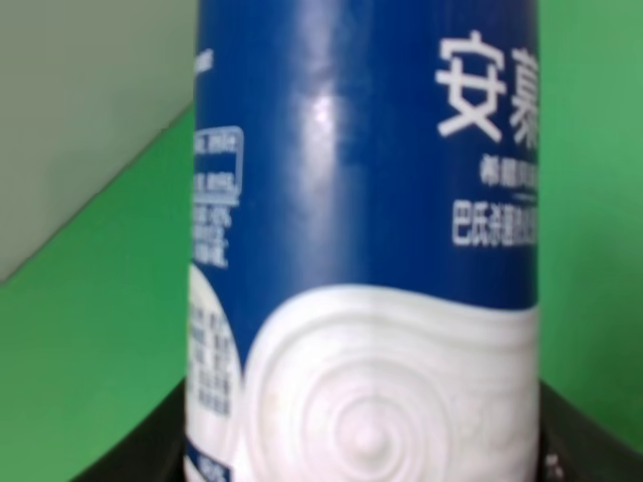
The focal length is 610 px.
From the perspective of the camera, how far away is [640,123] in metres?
0.341

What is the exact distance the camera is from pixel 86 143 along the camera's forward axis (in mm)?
474

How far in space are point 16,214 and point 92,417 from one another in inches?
6.70

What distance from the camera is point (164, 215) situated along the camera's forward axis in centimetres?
45.8

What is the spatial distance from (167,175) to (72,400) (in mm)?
180

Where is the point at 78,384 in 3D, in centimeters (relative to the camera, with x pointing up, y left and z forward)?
(-9.5, 15.5, 39.7)

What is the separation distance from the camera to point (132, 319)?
41.5 cm

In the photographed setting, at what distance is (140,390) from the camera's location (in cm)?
38.0

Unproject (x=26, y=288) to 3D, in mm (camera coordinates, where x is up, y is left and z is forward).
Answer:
(-38, 215, 452)

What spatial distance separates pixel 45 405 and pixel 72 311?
6.6cm

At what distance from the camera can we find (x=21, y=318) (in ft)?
1.436

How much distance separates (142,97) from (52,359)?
0.212m

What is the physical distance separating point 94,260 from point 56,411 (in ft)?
0.362

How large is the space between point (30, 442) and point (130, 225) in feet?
0.529

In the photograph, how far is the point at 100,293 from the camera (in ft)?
1.419

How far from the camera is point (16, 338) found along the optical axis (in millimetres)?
429

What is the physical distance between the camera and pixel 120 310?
16.58 inches

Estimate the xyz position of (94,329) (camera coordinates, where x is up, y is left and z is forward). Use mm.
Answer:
(-63, 153, 418)
